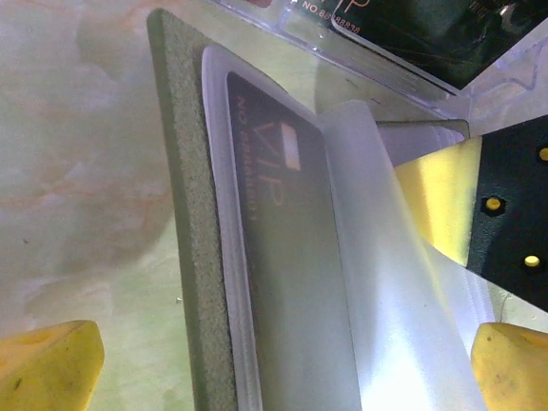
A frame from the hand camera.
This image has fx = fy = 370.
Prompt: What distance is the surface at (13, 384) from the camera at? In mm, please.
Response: The photo places the surface at (13, 384) at a depth of 67 mm.

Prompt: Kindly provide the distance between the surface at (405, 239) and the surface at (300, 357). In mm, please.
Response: Measured point to point, the surface at (405, 239) and the surface at (300, 357) are 50 mm apart.

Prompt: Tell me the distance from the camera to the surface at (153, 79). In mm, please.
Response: From where the picture was taken, the surface at (153, 79) is about 120 mm away.

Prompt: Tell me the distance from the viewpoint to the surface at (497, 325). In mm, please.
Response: From the lens, the surface at (497, 325) is about 85 mm away.

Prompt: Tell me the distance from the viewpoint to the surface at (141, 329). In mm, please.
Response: Looking through the camera, the surface at (141, 329) is about 108 mm away.

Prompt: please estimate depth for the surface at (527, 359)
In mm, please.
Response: The depth of the surface at (527, 359) is 74 mm.

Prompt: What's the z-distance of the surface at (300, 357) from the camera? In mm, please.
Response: By my estimate, the surface at (300, 357) is 78 mm from the camera.

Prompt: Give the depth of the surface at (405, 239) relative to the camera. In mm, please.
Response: The photo places the surface at (405, 239) at a depth of 109 mm.

